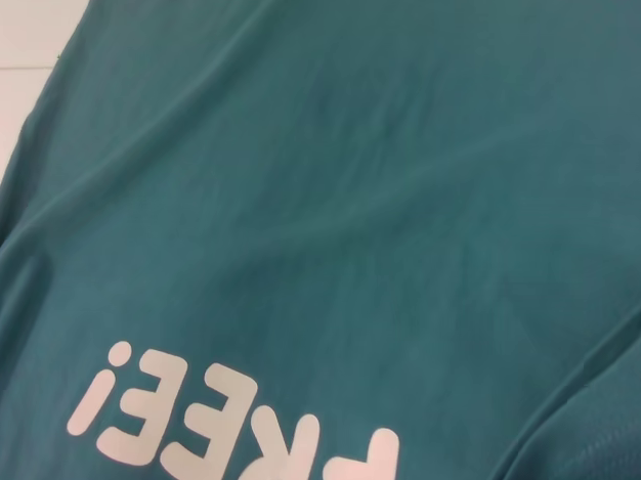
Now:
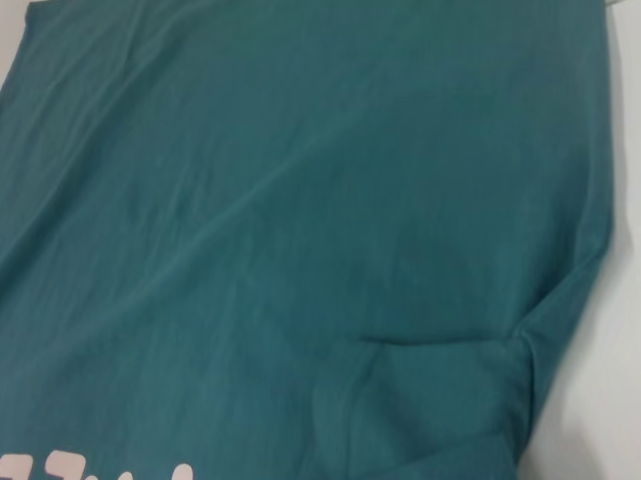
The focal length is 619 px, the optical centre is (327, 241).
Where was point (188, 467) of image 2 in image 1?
[393, 433]
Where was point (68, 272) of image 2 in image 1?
[230, 164]
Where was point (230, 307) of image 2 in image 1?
[451, 269]
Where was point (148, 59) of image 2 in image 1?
out of view
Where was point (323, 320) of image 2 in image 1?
[579, 323]
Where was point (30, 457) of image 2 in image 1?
[184, 362]
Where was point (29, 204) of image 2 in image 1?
[177, 65]
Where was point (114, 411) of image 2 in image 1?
[293, 343]
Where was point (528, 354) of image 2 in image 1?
out of view
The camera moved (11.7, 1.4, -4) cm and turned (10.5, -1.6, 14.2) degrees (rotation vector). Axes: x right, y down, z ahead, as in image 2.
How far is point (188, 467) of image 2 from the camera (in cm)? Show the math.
Same point in image 1: (393, 433)
Lens distortion: small
Without the rotation = (393, 433) rotated by (-10.5, 1.6, -14.2) degrees = (480, 539)
Disparity in x = 480 - 188 = 292 px
Pixels from centre = 480 - 327 = 153 px
Depth = (focal length · move right - pixels from centre · move ahead) / disparity = (619 · 11.7 - 153 · (-4)) / 292 = (7242.3 - (-612)) / 292 = 7854.3 / 292 = 26.9 cm
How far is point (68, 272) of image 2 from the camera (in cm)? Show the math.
Same point in image 1: (230, 164)
Lens distortion: small
Without the rotation = (230, 164) rotated by (-10.5, 1.6, -14.2) degrees = (246, 301)
Disparity in x = 246 - 68 = 178 px
Pixels from centre = 246 - 327 = -81 px
Depth = (focal length · move right - pixels from centre · move ahead) / disparity = (619 · 11.7 - (-81) · (-4)) / 178 = (7242.3 - 324) / 178 = 6918.3 / 178 = 38.9 cm
